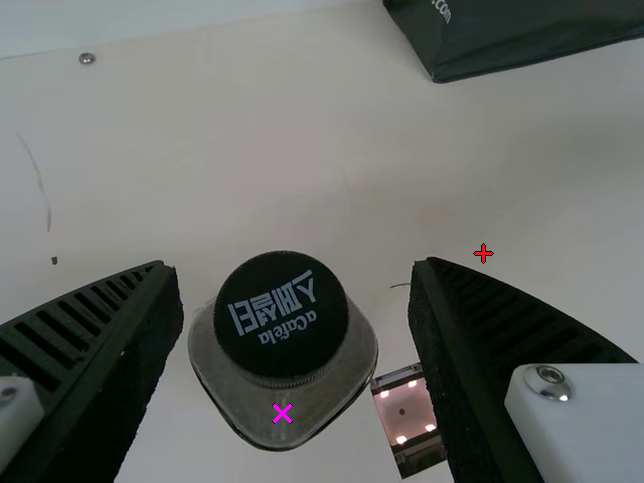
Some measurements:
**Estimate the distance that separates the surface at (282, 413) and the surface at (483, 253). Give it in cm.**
23.9

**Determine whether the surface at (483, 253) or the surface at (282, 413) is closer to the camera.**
surface at (282, 413)

